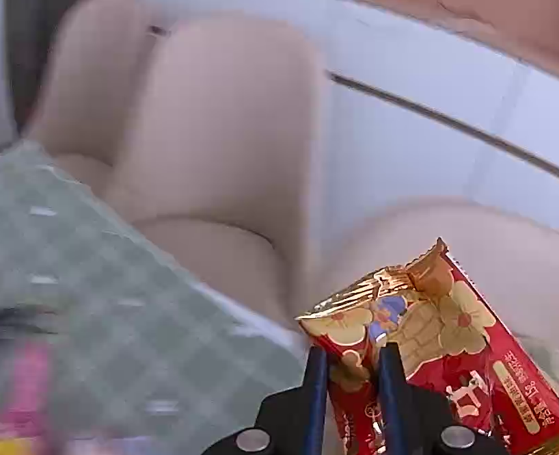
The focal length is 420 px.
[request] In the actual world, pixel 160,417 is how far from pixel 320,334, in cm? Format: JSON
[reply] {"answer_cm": 21.8}
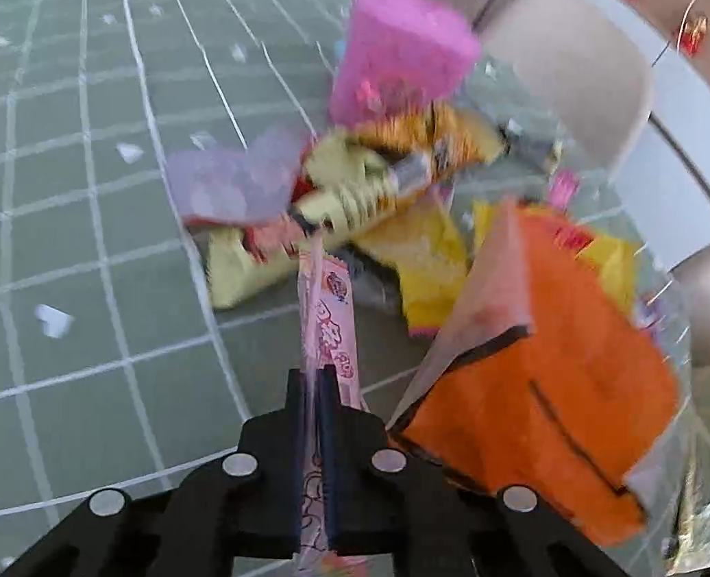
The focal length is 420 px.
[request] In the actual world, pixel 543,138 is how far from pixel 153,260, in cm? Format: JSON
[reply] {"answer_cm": 38.9}
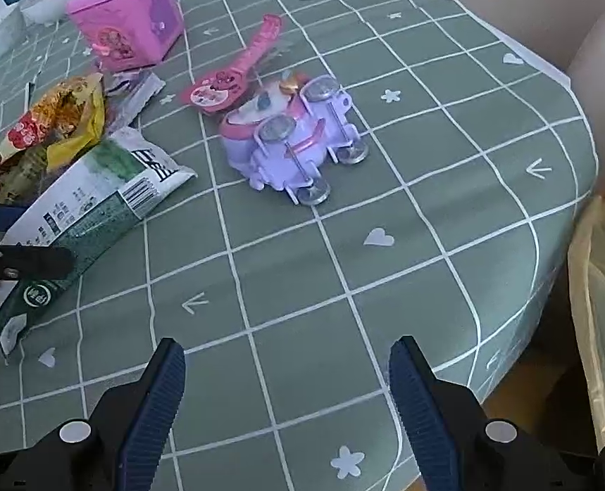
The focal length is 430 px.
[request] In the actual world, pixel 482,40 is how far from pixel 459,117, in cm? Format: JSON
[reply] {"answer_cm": 9.5}
